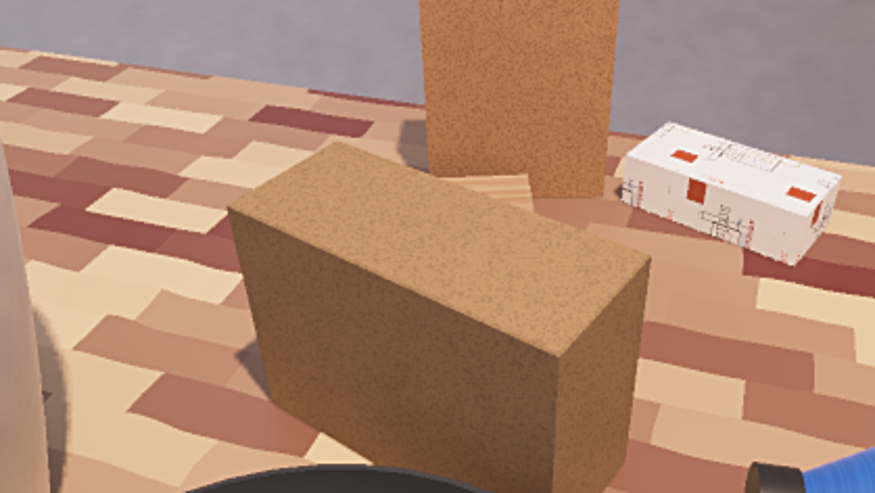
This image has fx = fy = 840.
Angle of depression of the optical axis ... 36 degrees
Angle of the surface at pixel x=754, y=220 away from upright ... 0 degrees
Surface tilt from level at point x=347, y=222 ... 0 degrees
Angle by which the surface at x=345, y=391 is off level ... 90 degrees
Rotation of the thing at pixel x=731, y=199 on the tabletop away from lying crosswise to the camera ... 41 degrees
